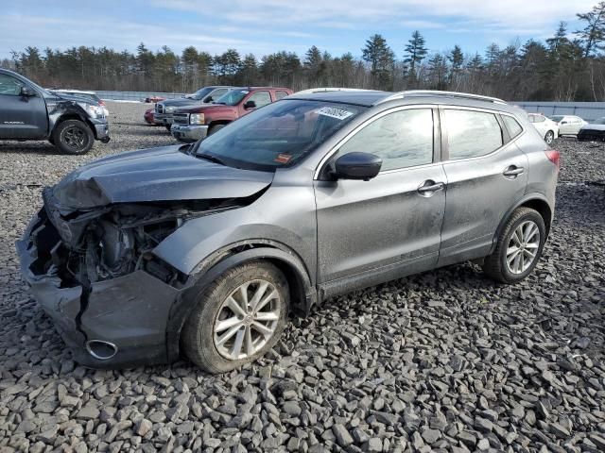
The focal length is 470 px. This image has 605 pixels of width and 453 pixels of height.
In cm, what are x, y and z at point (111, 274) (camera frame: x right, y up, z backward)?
(-109, -27, -267)

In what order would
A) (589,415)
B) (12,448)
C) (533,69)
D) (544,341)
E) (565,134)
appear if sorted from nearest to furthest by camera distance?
(12,448)
(589,415)
(544,341)
(565,134)
(533,69)

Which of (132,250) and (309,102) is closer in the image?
(132,250)

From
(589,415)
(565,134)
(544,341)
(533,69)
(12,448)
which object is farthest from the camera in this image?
(533,69)

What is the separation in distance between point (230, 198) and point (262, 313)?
758mm

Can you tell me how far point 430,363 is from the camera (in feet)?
10.2

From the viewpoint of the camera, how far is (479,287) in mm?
4328

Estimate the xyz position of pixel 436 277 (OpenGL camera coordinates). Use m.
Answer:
(1.28, -0.49, -4.48)

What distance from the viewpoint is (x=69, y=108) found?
35.1 feet

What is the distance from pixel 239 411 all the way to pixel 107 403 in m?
0.74

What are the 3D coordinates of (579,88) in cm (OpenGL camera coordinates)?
(3403, 1699, -5741)

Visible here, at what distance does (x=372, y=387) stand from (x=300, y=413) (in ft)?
1.66

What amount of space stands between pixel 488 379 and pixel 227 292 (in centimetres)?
175

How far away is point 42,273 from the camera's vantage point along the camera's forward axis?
2961 mm

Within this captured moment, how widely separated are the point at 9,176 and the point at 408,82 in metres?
71.4

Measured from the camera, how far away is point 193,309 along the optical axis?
2.63 meters

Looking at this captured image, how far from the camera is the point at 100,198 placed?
2.77 metres

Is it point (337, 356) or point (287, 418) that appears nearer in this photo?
point (287, 418)

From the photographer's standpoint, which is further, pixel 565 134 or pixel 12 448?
pixel 565 134

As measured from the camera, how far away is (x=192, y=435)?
2.39 metres

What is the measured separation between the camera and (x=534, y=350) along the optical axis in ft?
11.0

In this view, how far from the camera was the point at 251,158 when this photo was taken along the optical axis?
332cm

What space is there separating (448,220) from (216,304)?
197cm
